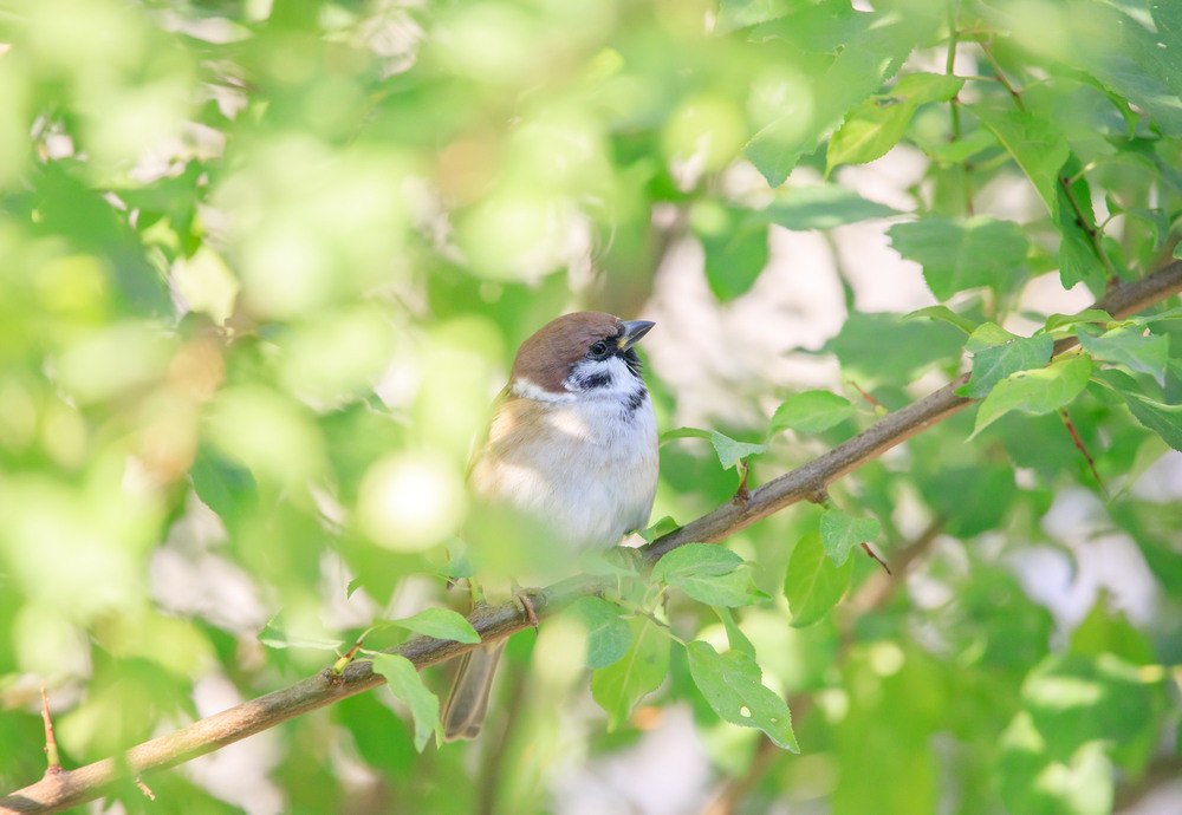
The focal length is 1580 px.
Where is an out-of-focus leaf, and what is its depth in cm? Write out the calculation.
Location: (891, 347)
Edges: (826, 350), (963, 343)
Apparent span = sqrt((963 - 826)^2 + (350 - 343)^2) = 137 px
True span: about 4.4 cm
Distance from the camera = focal length * true span / apparent span = 1580 * 4.4 / 137 = 50.7 cm
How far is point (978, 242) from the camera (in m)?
0.47
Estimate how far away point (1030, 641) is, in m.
0.57
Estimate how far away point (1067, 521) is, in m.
0.68
